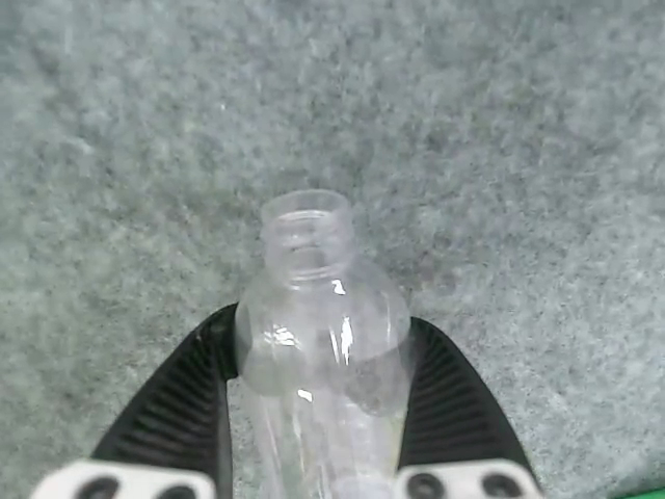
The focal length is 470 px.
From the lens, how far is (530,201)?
13.5cm

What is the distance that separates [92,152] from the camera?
0.119 metres

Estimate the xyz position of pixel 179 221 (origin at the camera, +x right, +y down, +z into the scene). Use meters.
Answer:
(-0.040, -0.007, 0.127)

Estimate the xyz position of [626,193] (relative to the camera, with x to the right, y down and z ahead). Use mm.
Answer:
(86, -16, 138)

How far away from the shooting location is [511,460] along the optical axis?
0.264 ft

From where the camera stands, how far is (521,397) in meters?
0.160

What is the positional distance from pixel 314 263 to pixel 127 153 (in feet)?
0.180

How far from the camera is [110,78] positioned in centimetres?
11.3

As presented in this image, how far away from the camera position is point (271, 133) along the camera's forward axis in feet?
0.398

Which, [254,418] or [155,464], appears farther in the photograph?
[254,418]

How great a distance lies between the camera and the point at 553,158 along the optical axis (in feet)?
0.432

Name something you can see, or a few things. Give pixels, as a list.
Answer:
- clear bottle [317,312]

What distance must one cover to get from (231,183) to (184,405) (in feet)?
0.188

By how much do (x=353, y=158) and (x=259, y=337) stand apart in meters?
0.054

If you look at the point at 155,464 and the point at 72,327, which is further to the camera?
the point at 72,327

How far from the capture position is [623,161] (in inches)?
5.29

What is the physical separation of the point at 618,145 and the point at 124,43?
132 millimetres
